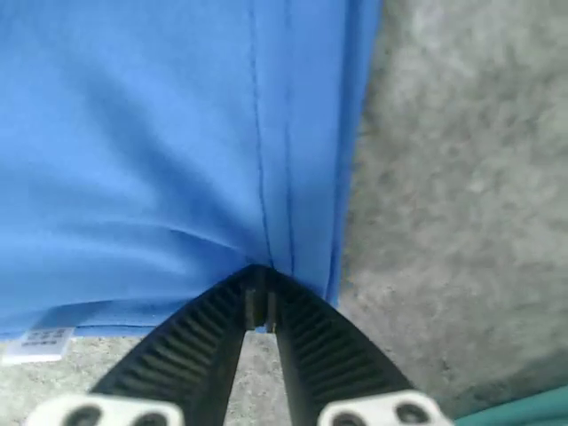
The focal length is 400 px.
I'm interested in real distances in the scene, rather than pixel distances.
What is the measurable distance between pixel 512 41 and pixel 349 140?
4.1 centimetres

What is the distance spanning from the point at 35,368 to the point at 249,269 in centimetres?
11.4

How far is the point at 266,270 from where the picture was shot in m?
0.123

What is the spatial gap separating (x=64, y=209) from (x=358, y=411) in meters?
0.095

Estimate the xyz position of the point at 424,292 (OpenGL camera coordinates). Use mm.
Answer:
(42, -25, -127)

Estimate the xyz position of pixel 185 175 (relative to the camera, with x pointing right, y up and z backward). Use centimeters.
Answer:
(-2.9, 1.0, -10.9)

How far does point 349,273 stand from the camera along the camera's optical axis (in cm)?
12.6

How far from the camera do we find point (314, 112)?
9.4cm

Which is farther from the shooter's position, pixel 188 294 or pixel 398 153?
pixel 188 294

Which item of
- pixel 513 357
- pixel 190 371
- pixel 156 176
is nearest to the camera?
pixel 190 371

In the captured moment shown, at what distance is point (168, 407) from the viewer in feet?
0.242

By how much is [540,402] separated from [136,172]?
0.506 feet

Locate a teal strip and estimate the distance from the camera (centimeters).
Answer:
(532, 407), 14.1 centimeters

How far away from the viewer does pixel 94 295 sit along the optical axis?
13.0 cm

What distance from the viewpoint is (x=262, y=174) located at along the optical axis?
0.106 metres

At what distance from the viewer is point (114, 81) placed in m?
0.097

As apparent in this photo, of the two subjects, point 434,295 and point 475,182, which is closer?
point 475,182

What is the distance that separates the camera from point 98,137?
10.5 centimetres
